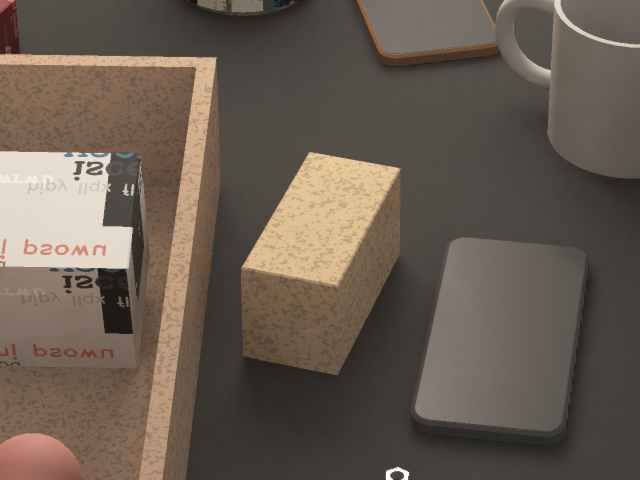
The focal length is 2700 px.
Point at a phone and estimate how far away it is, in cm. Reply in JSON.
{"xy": [502, 342], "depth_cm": 125.4}
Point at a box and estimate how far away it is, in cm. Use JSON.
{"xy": [321, 263], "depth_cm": 123.1}
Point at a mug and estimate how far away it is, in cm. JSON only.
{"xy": [586, 79], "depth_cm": 135.3}
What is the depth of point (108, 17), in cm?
150.8
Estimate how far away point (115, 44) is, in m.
1.485
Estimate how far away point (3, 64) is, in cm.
132.8
